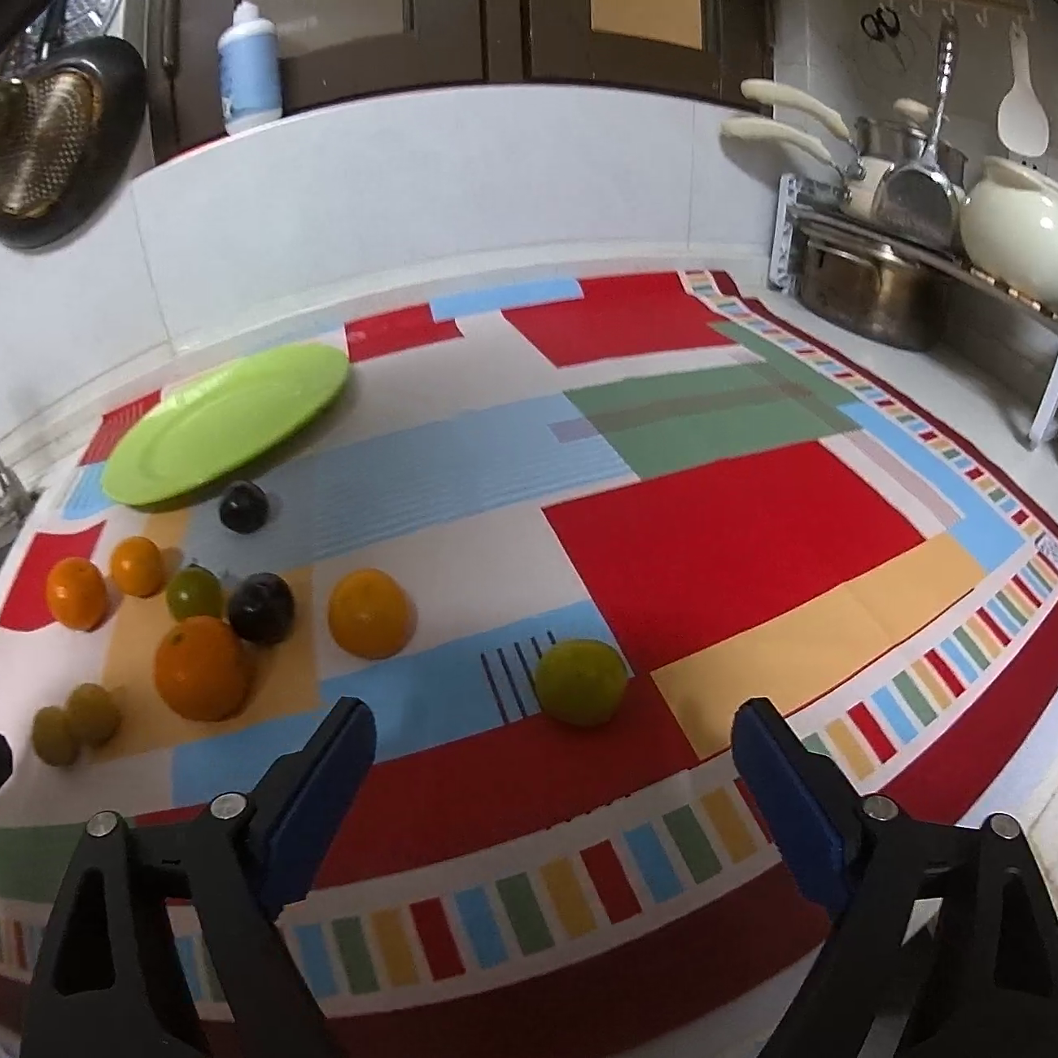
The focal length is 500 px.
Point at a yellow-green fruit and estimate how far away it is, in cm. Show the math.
Pixel: (581, 680)
Endpoints: (534, 668), (624, 694)
Size in the image = sqrt((624 - 534)**2 + (694 - 668)**2) = 94 px
Physical size ~ 2.9 cm
Depth = focal length * physical size / size in the image = 500 * 2.9 / 94 = 15.4 cm
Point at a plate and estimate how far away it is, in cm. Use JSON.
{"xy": [225, 424], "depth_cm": 31.2}
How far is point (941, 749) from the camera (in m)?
0.136
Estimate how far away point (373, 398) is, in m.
0.327
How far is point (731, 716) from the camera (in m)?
0.157
